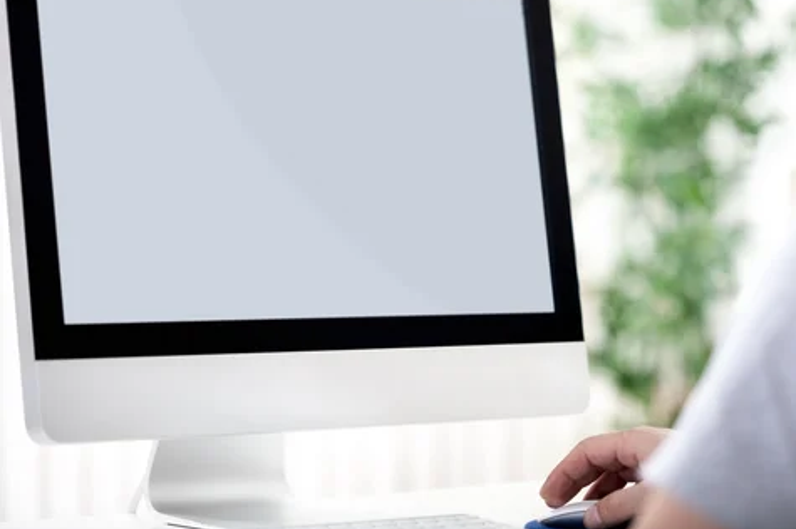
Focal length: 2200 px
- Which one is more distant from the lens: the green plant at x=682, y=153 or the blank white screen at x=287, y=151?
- the green plant
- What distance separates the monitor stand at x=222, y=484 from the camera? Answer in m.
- 1.79 metres
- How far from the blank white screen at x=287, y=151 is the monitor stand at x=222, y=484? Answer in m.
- 0.28 metres
